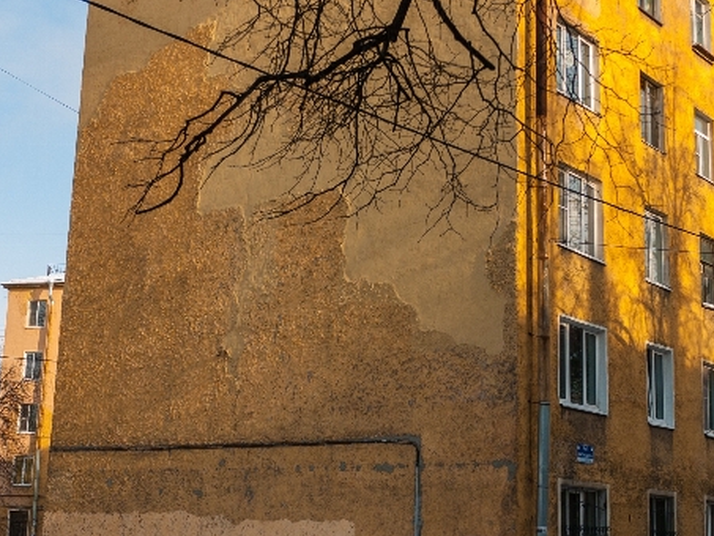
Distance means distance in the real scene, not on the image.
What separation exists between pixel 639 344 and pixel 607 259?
1707 mm

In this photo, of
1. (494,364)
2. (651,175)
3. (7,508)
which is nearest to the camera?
(494,364)

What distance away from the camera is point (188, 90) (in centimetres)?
2365

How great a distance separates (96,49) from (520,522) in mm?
13871

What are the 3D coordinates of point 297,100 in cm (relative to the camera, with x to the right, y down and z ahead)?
(-36, -101, 739)

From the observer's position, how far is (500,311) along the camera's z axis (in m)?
18.7

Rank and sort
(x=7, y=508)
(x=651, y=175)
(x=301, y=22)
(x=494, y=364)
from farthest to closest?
(x=7, y=508)
(x=651, y=175)
(x=494, y=364)
(x=301, y=22)

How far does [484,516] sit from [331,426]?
10.6 feet

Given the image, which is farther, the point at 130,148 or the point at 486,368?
the point at 130,148

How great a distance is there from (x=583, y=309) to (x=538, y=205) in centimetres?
209

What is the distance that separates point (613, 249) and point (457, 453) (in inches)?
196

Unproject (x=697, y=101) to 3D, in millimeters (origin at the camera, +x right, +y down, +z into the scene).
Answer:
(6831, -3339, 24678)

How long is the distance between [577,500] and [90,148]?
487 inches

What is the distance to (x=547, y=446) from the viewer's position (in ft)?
60.9

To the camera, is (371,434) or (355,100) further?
(371,434)

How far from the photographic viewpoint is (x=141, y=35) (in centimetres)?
2507

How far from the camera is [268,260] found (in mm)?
21632

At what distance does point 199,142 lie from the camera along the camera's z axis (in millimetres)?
6806

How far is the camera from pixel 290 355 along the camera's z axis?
826 inches

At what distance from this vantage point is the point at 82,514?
2349 centimetres

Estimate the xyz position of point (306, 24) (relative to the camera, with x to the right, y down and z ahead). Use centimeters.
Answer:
(-27, -128, 646)

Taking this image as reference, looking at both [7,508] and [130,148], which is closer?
[130,148]

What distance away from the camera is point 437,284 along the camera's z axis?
19.5 metres
